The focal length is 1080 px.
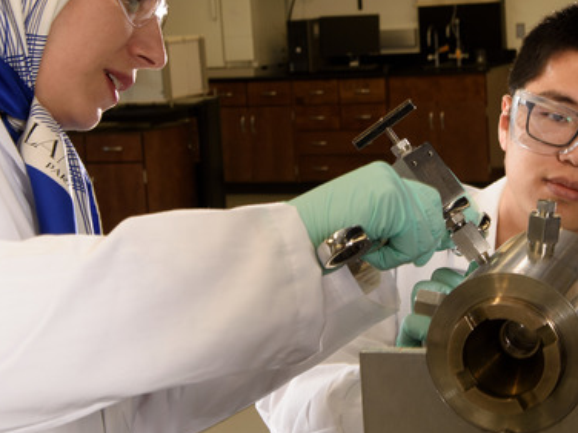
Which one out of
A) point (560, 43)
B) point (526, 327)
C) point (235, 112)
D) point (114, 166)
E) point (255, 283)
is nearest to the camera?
point (526, 327)

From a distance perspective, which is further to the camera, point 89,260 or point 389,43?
point 389,43

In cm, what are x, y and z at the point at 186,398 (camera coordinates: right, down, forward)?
(-12, 22, 135)

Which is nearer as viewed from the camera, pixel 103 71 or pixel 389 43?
pixel 103 71

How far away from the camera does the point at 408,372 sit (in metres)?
0.81

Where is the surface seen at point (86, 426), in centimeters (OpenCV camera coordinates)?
(-22, 23, 123)

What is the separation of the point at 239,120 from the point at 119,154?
202 cm

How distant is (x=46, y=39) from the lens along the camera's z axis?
126 cm

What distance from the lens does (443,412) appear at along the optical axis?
812mm

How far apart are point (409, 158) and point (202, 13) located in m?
8.00

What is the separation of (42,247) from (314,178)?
748cm

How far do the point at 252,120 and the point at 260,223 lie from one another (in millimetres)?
7591

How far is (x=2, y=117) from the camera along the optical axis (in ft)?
4.18

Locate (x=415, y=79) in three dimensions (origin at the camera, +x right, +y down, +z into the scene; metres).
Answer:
(0.93, -1.01, 7.87)

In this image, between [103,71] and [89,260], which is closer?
[89,260]

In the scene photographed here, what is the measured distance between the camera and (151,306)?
2.92ft

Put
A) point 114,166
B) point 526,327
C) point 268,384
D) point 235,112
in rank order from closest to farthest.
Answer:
point 526,327 → point 268,384 → point 114,166 → point 235,112

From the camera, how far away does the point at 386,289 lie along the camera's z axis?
111cm

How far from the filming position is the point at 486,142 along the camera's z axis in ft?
25.2

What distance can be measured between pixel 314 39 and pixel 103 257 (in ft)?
25.6

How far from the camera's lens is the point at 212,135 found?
24.0ft

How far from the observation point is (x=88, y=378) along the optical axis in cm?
88

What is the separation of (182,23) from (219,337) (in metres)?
8.25
